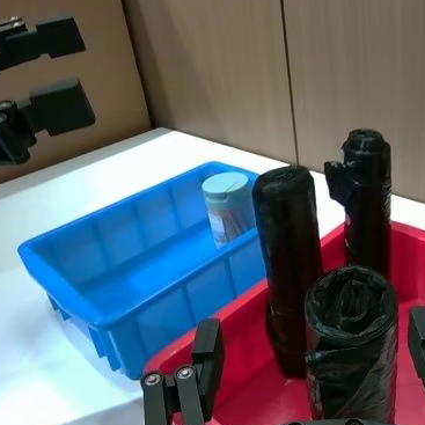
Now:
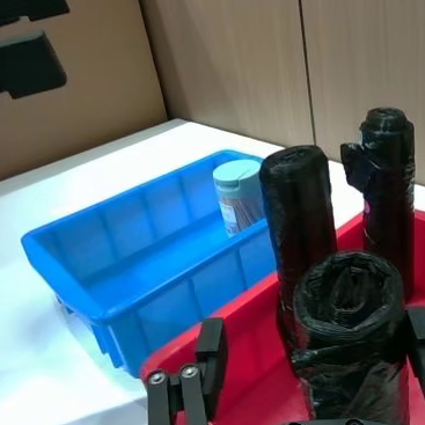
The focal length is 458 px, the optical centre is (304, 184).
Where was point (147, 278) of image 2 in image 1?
[139, 285]
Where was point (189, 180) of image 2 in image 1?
[177, 190]
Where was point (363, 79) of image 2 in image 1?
[343, 95]
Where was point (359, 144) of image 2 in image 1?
[341, 162]
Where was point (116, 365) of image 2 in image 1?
[114, 368]
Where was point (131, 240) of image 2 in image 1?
[122, 248]
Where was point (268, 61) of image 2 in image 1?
[252, 75]
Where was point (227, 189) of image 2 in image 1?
[216, 200]
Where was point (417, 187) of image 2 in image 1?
[393, 197]
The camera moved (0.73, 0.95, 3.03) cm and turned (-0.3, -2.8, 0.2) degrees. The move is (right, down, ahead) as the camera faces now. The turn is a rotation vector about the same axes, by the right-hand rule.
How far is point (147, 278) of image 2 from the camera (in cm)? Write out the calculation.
Match in image 1: (139, 285)
Lens distortion: small
Corrected for the turn = (139, 285) rotated by (0.3, 2.8, -0.2) degrees = (164, 281)
Disparity in x = 164 - 147 = 17 px
Pixels from centre = 164 - 304 = -140 px
Depth = (focal length * move right - pixels from centre * move ahead) / disparity = (458 * 0.73 - (-140) * 3.03) / 17 = (334.34 - (-424.2)) / 17 = 758.54 / 17 = 44.6 cm
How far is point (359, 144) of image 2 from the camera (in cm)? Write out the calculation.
Match in image 1: (341, 162)
Lens distortion: small
Corrected for the turn = (341, 162) rotated by (0.3, 2.8, -0.2) degrees = (364, 159)
Disparity in y = 159 - 144 = 15 px
Pixels from centre = 159 - 184 = -25 px
Depth = (focal length * move down - pixels from centre * move ahead) / disparity = (458 * 0.95 - (-25) * 3.03) / 15 = (435.1 - (-75.75)) / 15 = 510.85 / 15 = 34.1 cm
